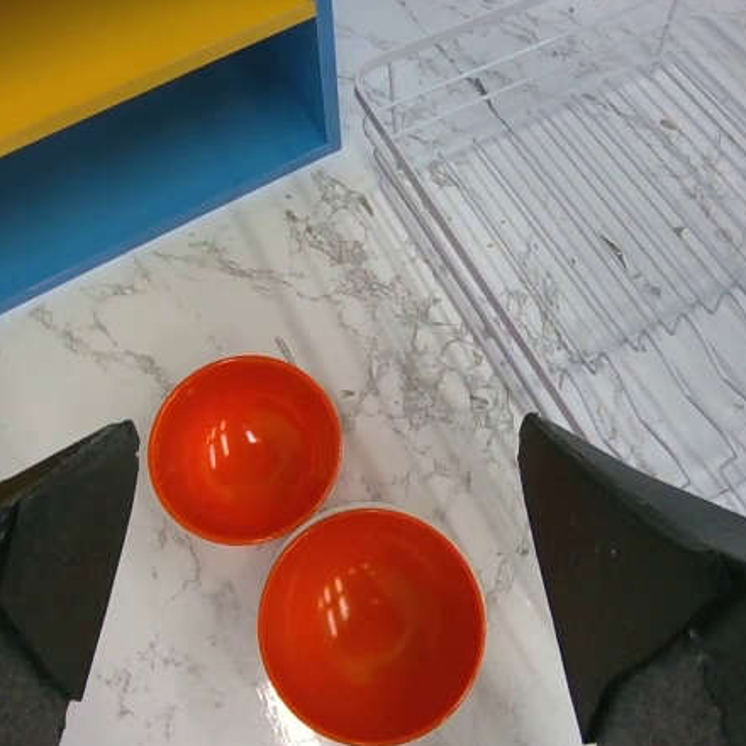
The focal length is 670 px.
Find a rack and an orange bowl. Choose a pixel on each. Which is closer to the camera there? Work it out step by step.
Rack: at (626, 178), depth ≈ 50.7 cm
Orange bowl: at (370, 607), depth ≈ 36.2 cm
Comparison: 36.2 < 50.7
Answer: orange bowl
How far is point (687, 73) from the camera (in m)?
0.55
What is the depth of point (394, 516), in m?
0.36
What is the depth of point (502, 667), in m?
0.38
